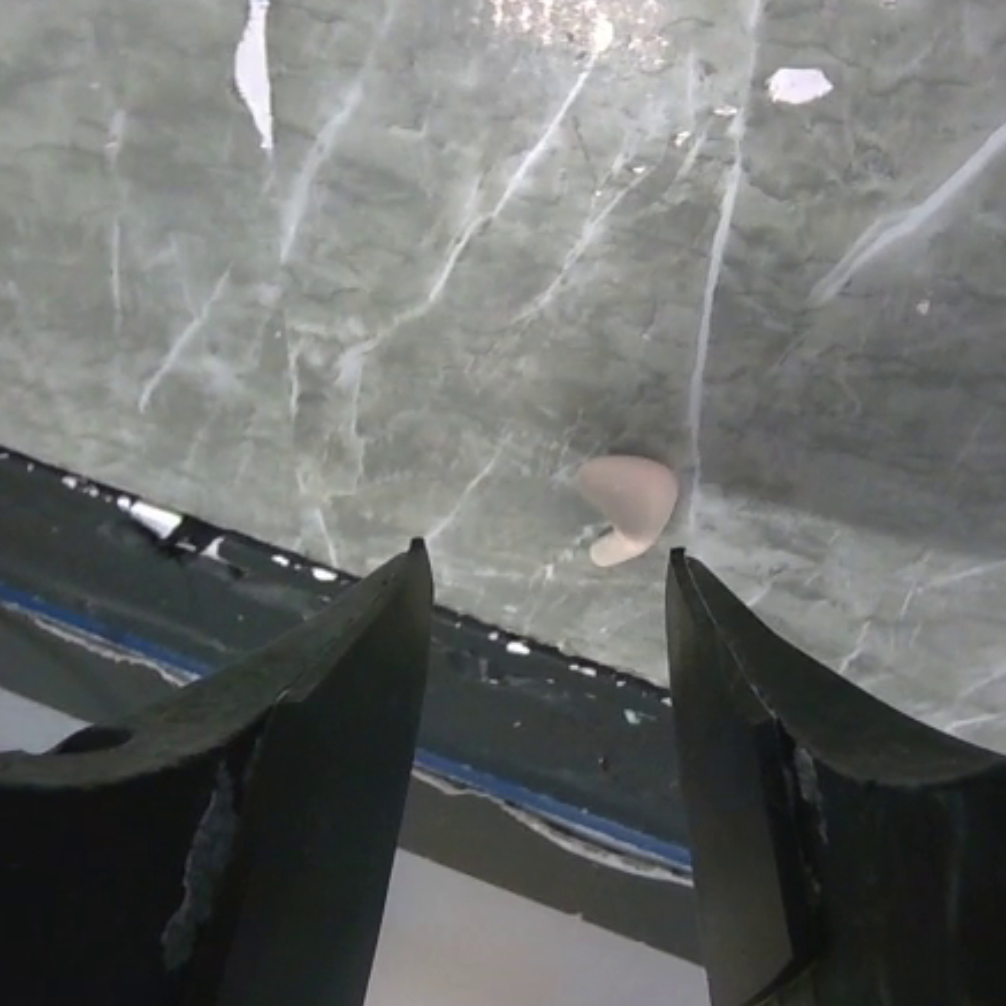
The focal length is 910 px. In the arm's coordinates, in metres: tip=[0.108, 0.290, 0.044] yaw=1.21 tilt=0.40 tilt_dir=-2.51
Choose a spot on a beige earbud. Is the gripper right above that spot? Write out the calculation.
Beige earbud: at (636, 491)
Where the gripper would land: (604, 465)
Gap right in the picture ≈ 0.007 m
Gap up in the picture ≈ -0.004 m
Picture right, in the arm's axes = (cos(yaw), sin(yaw)) = (cos(1.21), sin(1.21)) = (0.353, 0.936)
Picture up, in the arm's axes = (-sin(yaw), cos(yaw)) = (-0.936, 0.353)
Move = gap right × picture right + gap up × picture up = 0.007 × (0.353, 0.936) + (-0.004) × (-0.936, 0.353) = (0.006, 0.005) m
New position = tip + move = (0.108, 0.290) + (0.006, 0.005) = (0.114, 0.295) m
Length of the move = √(0.006² + 0.005²) = 0.008 m
Lined up (within 0.02 m)? 0.008 < 0.02, so yes
